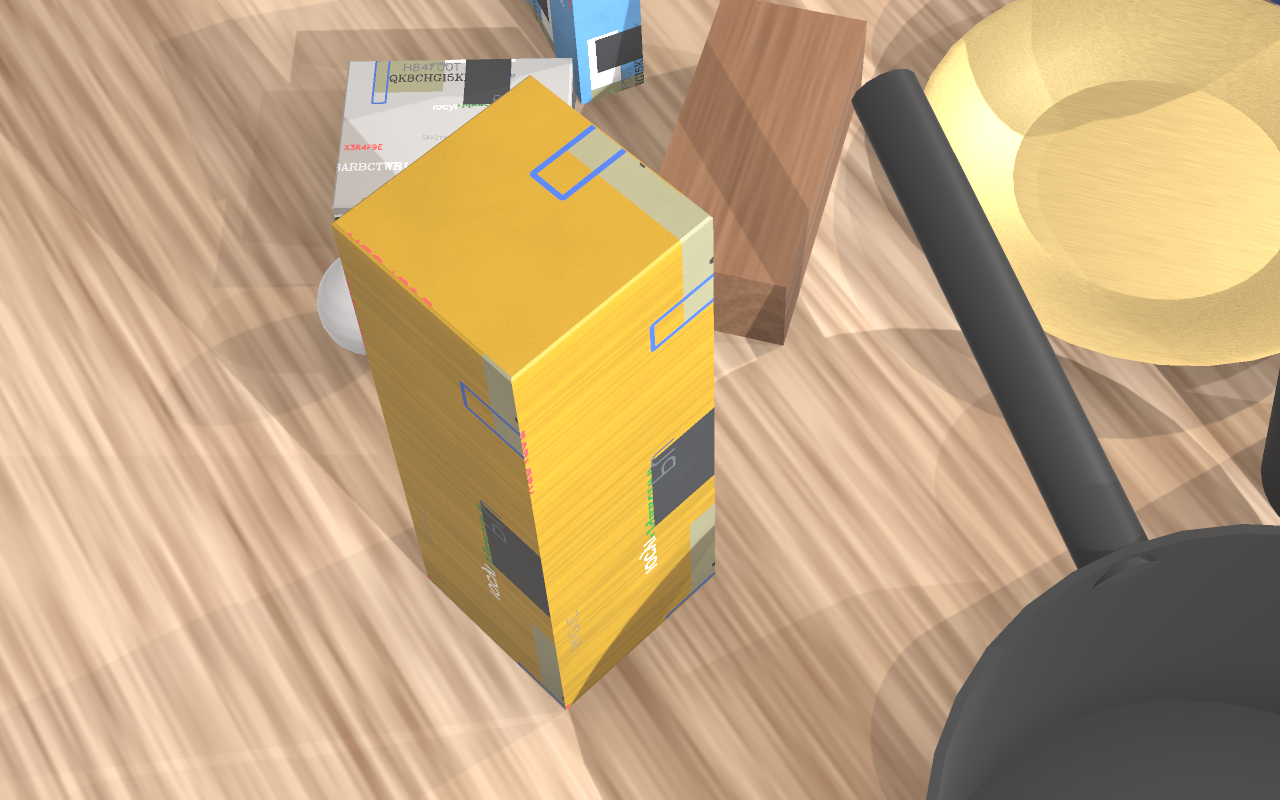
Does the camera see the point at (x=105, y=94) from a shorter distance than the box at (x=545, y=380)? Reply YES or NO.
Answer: NO
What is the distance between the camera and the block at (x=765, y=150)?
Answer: 744 mm
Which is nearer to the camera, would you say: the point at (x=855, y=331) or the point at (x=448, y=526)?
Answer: the point at (x=448, y=526)
